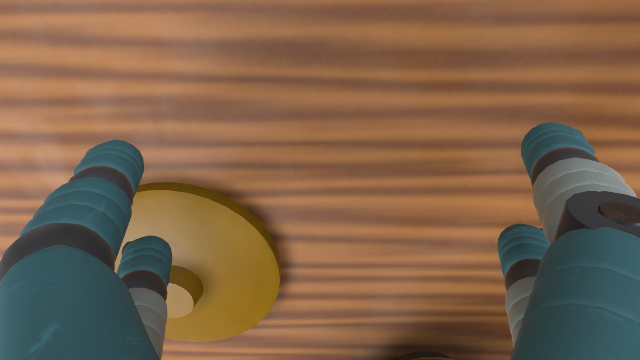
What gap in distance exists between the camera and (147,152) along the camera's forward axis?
159 millimetres

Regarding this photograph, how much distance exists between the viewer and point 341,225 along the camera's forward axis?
0.176 metres

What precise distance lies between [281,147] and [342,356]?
0.136 metres

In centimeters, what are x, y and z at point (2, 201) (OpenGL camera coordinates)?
(-14.4, -1.0, -17.2)

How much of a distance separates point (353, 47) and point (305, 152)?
0.046 metres

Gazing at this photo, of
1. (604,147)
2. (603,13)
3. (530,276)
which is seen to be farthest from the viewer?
(604,147)

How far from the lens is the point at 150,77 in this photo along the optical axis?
0.473 ft

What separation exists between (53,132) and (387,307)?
0.577 feet

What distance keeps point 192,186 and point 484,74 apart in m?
0.127

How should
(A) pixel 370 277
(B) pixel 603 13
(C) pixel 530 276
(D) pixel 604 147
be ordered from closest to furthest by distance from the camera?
(C) pixel 530 276
(B) pixel 603 13
(D) pixel 604 147
(A) pixel 370 277

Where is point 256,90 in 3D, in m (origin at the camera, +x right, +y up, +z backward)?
(-0.024, 0.034, -0.146)

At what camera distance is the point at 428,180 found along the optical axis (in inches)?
6.46

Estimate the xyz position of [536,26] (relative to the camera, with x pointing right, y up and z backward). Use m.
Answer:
(0.076, 0.054, -0.134)

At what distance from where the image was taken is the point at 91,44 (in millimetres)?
138

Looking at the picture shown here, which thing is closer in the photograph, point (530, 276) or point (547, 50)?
point (530, 276)

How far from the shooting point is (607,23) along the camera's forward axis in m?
0.133

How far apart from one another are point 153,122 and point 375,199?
0.099m

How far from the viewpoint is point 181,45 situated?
0.138 m

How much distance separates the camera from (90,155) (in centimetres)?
10.8

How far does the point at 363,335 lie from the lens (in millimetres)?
213

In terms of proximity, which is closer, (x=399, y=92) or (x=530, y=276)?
(x=530, y=276)

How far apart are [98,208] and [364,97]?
0.325ft
